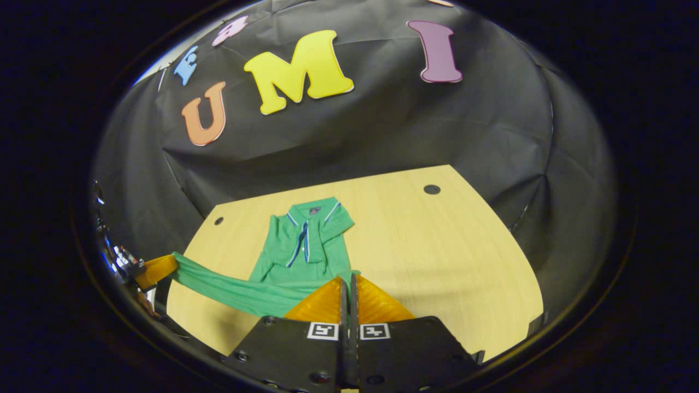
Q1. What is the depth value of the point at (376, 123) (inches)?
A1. Roughly 20.2 in.

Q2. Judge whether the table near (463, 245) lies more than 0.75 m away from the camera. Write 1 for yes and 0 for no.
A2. 0

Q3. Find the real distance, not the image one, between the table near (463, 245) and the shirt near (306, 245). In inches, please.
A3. Estimated: 14.6 in.

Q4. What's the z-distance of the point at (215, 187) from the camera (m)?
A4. It's roughly 0.718 m from the lens.

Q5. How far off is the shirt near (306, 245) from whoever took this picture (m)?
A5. It's about 0.398 m away.

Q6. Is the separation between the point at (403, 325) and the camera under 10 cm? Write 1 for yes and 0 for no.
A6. 1

